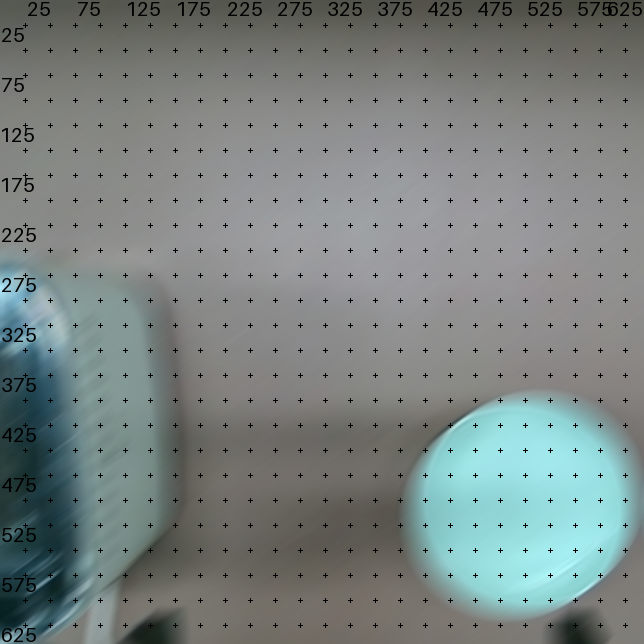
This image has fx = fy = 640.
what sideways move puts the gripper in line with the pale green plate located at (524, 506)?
right 0.116m
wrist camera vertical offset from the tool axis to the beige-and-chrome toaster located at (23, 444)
up 0.006m
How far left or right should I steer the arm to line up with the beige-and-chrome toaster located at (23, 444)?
left 0.230m
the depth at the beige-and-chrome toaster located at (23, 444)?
around 0.395m
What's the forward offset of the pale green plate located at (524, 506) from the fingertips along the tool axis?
around 0.421m
